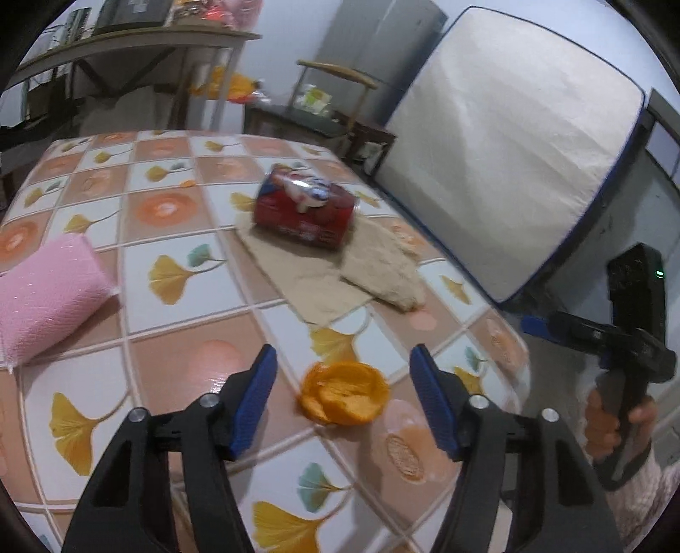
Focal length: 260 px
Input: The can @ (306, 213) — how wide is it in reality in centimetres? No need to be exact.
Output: 9 cm
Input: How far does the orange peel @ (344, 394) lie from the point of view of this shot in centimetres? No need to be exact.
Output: 15 cm
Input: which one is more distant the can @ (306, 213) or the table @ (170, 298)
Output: the can
